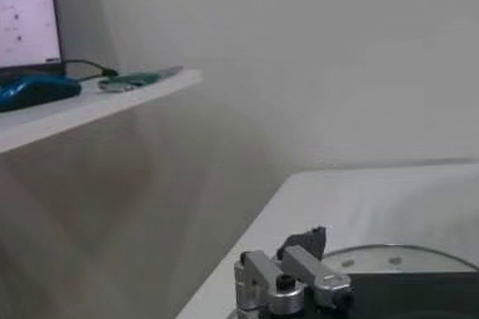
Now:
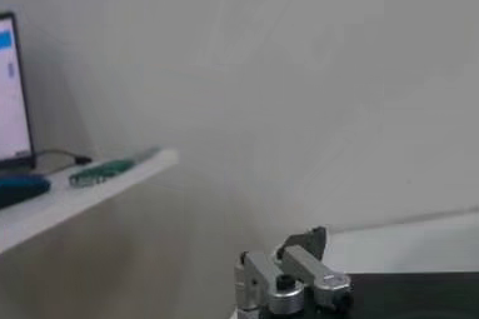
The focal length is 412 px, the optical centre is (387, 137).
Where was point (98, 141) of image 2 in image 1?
[123, 58]
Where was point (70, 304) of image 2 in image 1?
[94, 211]
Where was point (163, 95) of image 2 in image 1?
[189, 16]
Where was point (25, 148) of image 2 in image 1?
[55, 55]
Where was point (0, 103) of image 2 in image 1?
[32, 8]
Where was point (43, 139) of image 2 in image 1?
[72, 49]
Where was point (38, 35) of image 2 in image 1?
out of view
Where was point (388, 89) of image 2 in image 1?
[413, 29]
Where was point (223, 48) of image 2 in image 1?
out of view
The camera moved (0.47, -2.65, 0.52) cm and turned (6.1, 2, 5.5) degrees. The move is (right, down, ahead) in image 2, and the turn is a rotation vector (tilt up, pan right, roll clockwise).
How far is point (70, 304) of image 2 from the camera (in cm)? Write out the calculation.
In image 1: (94, 211)
Lens distortion: too large to triangulate
Estimated depth ≈ 80.2 cm
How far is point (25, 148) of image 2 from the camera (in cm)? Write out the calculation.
In image 1: (55, 55)
Lens distortion: too large to triangulate
Estimated depth ≈ 63.9 cm
